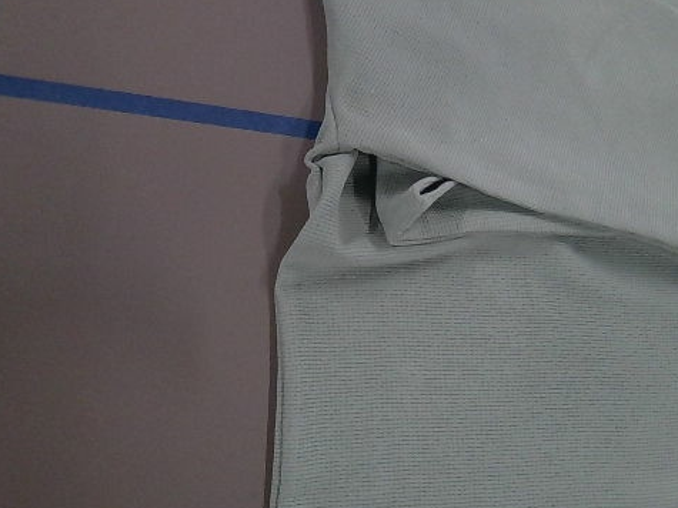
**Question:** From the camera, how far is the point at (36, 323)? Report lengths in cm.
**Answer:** Around 28.8 cm.

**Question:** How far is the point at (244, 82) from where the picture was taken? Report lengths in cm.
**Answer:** Around 33.3 cm.

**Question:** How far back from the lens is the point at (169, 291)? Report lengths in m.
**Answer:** Around 0.302 m.

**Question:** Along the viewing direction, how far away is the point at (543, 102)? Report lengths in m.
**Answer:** Around 0.365 m.

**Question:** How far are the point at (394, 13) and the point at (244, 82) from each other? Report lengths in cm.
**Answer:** Around 9.1 cm.

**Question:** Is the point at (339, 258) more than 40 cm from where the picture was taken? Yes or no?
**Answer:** No.

